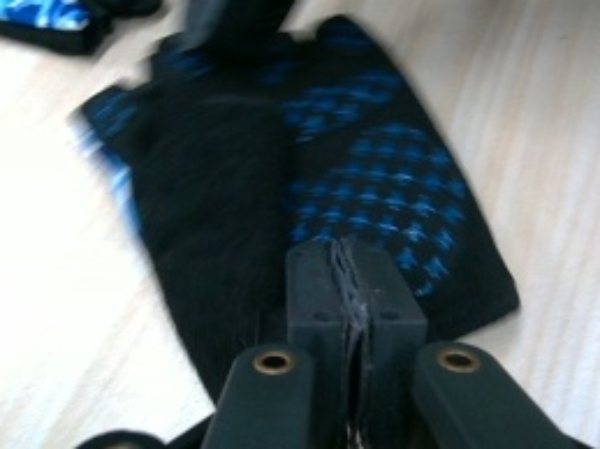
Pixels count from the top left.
What's the range from the camera to the dark glove at pixel (313, 186) (cm)? Round it. Leave out the unit.
11
Which one is closer up, pixel (540, 343) or pixel (63, 195)?
pixel (540, 343)
Pixel (35, 165) and pixel (344, 408): which one is nearer to the camera?
pixel (344, 408)
Tell me the distance between the camera and pixel (550, 378). Give it in cm. Round it. Leave out the unit.
11
